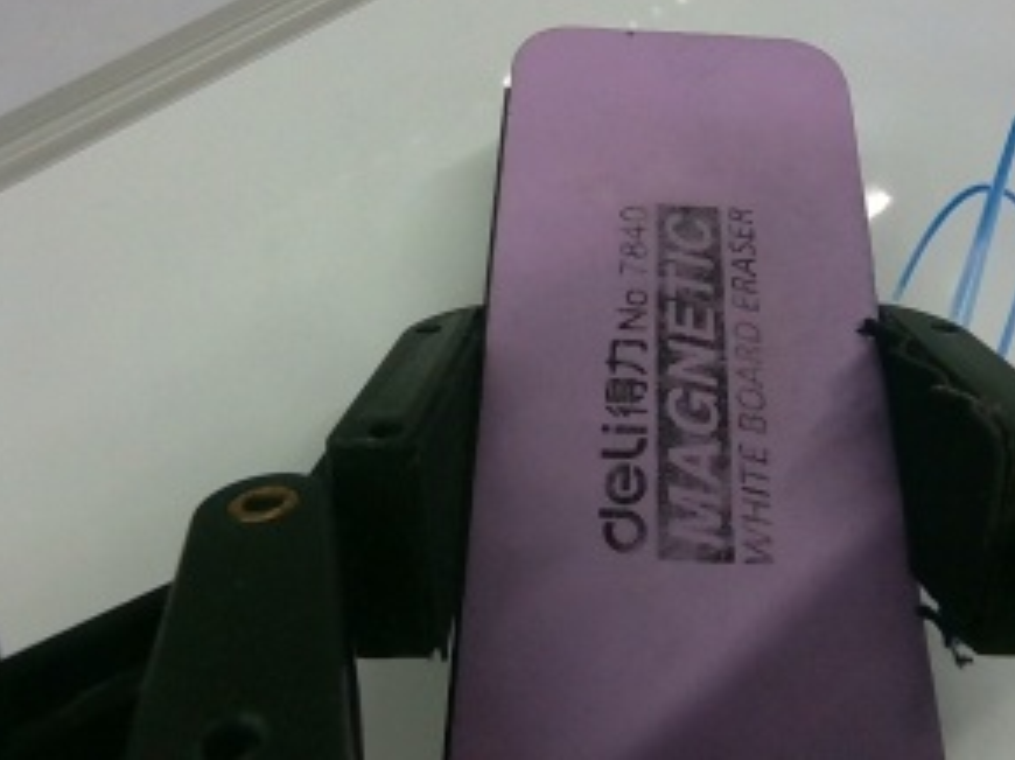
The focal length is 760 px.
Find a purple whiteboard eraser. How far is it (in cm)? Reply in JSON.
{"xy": [691, 625], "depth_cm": 7.5}
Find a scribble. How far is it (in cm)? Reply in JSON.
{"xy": [995, 190], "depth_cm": 13.7}
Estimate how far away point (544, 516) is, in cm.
7.8
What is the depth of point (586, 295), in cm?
8.8
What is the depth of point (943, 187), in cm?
13.8
